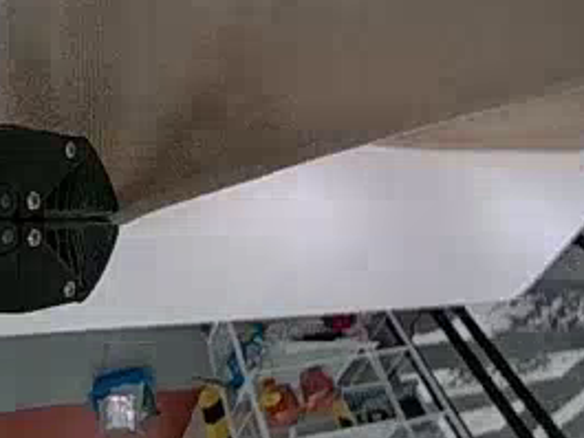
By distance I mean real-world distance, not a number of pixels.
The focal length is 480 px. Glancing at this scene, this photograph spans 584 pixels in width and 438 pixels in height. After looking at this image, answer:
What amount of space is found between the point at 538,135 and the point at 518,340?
123.45 inches

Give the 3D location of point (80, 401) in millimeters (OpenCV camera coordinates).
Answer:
(-890, 768, 1976)

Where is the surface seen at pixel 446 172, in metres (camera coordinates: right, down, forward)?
(0.178, -0.054, 0.559)

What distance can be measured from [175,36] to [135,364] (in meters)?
1.85

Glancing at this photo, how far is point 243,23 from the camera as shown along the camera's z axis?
1.114 ft

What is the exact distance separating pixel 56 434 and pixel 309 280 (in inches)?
79.44

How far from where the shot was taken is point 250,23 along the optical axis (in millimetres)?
340

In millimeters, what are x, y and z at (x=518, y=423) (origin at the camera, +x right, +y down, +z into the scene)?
(987, 894, 2107)

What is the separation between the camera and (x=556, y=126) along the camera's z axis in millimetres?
548

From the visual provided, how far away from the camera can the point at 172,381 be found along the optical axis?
2.11m

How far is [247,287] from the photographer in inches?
22.13

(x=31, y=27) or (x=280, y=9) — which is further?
(x=280, y=9)

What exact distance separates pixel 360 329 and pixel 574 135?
66.31 inches

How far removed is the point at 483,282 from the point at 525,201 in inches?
6.57

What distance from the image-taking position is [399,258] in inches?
25.20

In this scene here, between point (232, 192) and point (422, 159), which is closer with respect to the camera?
point (232, 192)

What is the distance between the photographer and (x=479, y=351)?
126.70 inches

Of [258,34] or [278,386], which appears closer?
[258,34]

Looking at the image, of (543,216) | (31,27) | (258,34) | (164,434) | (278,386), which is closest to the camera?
(31,27)

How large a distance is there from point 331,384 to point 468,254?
3.506 feet

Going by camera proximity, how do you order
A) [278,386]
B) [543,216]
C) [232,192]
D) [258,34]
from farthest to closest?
[278,386], [543,216], [232,192], [258,34]

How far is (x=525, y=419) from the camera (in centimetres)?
464.3

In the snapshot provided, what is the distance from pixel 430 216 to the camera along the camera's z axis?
604 mm
